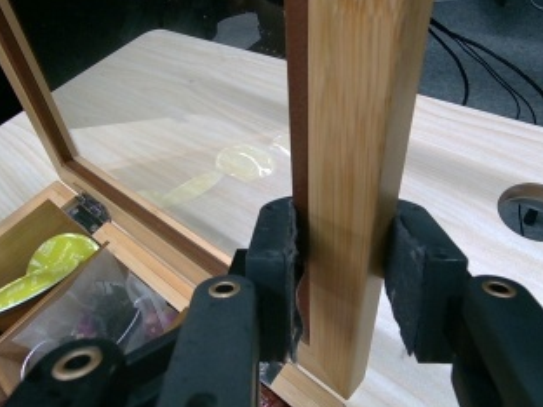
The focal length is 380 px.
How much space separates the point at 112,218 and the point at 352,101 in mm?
186

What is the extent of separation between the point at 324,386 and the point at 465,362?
0.082 m

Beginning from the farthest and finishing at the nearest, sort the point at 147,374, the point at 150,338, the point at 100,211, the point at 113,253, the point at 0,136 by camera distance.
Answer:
1. the point at 0,136
2. the point at 100,211
3. the point at 113,253
4. the point at 150,338
5. the point at 147,374

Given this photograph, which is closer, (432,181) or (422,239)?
(422,239)

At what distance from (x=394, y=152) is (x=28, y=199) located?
0.398 meters

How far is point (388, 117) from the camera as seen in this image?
0.225 ft

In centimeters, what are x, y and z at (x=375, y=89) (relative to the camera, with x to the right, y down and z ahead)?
(1.9, -2.1, 6.7)

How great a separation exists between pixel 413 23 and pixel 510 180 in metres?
0.250

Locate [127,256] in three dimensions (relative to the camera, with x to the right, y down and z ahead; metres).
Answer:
(-0.074, 0.028, 0.204)

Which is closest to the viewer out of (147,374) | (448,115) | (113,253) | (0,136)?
(147,374)

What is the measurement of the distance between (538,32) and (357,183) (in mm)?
1725

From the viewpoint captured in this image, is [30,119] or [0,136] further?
[0,136]

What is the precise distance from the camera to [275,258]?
0.240 feet

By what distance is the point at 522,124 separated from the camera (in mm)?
290

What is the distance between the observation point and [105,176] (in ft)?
0.738

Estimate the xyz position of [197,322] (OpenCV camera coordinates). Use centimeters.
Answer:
(-1.2, 1.9, 6.2)

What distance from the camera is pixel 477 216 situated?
0.249m

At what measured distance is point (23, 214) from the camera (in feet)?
0.812

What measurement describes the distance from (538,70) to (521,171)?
1272mm

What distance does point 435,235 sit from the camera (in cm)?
7.9

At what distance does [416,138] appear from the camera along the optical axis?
1.014 feet

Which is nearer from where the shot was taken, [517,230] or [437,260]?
[437,260]

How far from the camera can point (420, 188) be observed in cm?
27.5
